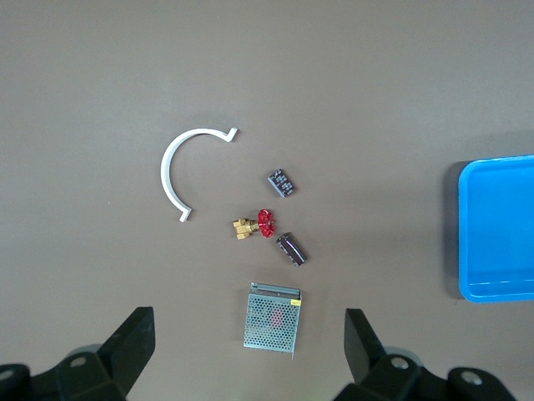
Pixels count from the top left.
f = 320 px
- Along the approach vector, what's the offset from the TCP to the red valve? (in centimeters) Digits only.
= 41.3
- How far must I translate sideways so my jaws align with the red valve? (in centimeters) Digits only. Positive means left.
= -0.3
